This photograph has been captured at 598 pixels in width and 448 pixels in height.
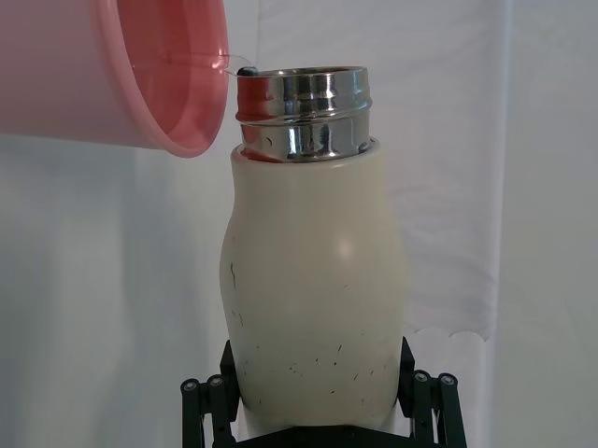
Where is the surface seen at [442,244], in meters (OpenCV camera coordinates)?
(0.160, 0.016, 0.419)

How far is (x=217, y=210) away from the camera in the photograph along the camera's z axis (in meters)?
0.36

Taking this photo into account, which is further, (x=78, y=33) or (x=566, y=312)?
(x=566, y=312)

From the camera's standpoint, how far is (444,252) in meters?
0.42

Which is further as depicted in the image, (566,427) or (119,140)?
(566,427)

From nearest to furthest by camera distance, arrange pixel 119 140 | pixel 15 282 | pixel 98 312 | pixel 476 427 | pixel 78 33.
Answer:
pixel 78 33
pixel 119 140
pixel 15 282
pixel 98 312
pixel 476 427

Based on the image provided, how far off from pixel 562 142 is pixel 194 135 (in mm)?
464

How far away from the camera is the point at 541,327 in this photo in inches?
16.98

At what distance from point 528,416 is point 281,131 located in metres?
0.50

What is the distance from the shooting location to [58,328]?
0.538 feet

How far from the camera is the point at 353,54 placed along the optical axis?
1.420 ft

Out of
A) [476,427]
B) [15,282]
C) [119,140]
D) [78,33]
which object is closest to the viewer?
[78,33]

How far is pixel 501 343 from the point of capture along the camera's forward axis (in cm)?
43.4

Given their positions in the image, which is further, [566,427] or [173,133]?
[566,427]

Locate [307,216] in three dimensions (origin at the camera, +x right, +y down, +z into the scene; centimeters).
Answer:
(0.2, -0.4, 10.5)

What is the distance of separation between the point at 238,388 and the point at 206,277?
20.1 cm

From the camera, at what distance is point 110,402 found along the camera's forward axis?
0.669 ft

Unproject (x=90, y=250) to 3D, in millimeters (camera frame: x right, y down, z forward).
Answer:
(-106, 10, 183)

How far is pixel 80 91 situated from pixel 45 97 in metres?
0.01

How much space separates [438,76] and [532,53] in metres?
0.12

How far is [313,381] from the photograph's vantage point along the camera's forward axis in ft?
0.41

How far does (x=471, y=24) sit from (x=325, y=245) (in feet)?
1.40

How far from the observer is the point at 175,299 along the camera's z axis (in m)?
0.28
